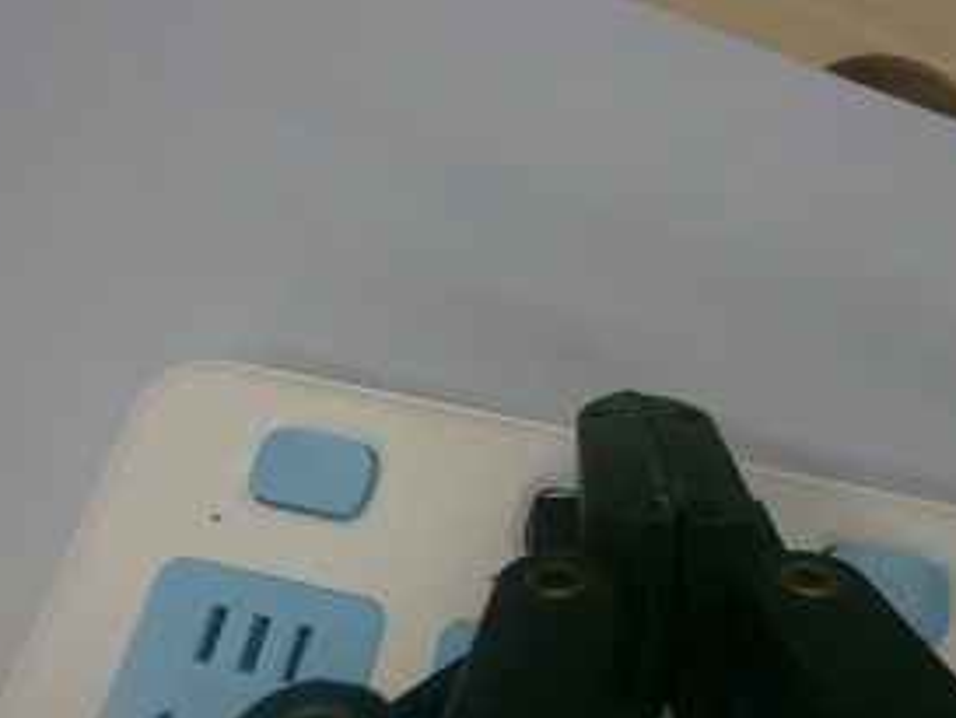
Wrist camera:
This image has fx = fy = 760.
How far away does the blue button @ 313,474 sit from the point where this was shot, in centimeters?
roughly 11.2 cm
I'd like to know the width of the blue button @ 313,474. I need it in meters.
roughly 0.012 m
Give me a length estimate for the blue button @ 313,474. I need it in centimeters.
roughly 1.9 cm
